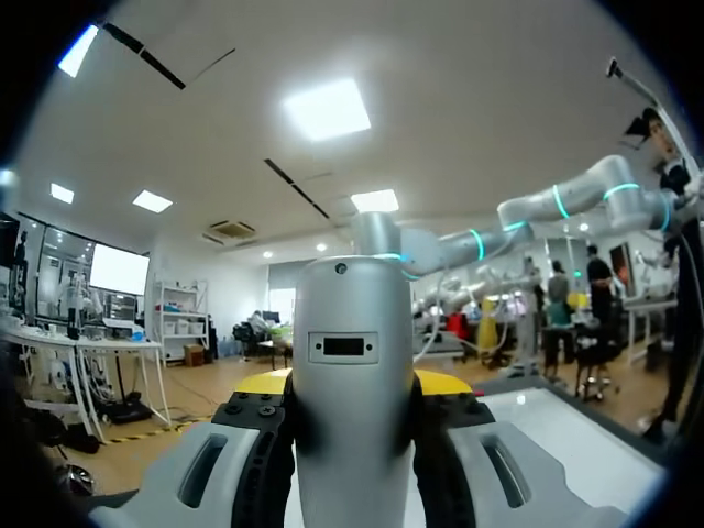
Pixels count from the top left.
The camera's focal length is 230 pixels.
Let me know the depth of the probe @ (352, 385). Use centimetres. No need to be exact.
7

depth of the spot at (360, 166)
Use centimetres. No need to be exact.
253

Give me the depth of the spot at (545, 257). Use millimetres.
3691

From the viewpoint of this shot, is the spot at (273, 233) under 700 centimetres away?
Yes.

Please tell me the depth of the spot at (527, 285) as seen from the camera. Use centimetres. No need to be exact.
159

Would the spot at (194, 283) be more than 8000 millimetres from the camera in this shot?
No.

